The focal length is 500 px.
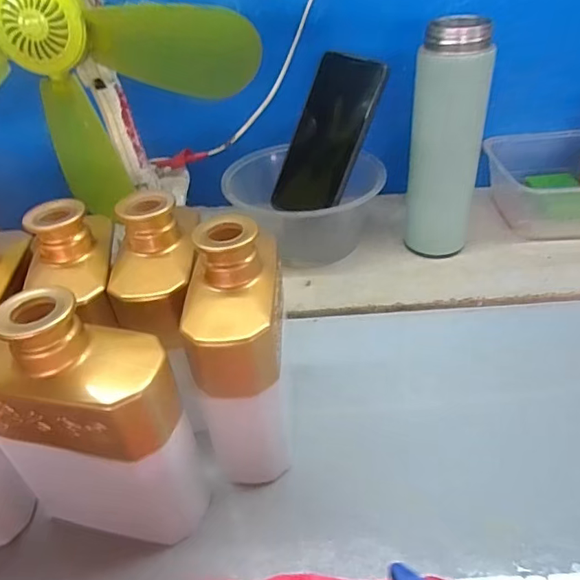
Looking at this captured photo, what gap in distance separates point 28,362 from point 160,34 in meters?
0.277

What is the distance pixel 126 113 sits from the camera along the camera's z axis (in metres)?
0.481

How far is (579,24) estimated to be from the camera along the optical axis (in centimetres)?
51.7

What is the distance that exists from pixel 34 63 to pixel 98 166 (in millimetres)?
88

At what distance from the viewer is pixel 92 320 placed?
0.305 meters

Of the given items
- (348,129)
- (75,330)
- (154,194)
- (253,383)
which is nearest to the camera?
(75,330)

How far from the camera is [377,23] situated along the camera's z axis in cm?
49.8

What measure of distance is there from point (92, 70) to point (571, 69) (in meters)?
0.497

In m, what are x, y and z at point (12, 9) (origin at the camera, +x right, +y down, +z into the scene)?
(-0.198, -0.200, 0.354)

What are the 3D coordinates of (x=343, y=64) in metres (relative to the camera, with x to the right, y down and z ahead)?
(0.049, -0.207, 0.455)

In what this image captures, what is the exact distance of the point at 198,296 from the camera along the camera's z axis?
0.288m

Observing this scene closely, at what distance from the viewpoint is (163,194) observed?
325 millimetres

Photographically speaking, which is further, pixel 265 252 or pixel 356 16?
pixel 356 16

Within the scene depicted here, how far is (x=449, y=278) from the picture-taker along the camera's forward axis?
48.4 cm

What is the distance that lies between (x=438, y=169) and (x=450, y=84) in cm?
7.5

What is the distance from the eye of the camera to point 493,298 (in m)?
0.459

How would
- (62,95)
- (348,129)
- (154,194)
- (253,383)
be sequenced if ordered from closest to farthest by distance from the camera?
(253,383) < (154,194) < (62,95) < (348,129)

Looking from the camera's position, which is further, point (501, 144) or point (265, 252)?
point (501, 144)

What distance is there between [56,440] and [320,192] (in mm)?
333

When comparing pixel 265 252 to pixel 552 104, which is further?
pixel 552 104

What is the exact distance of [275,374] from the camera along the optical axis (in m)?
0.288

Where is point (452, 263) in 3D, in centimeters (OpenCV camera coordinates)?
(16.4, -2.7, 50.1)

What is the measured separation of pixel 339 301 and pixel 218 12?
263 millimetres
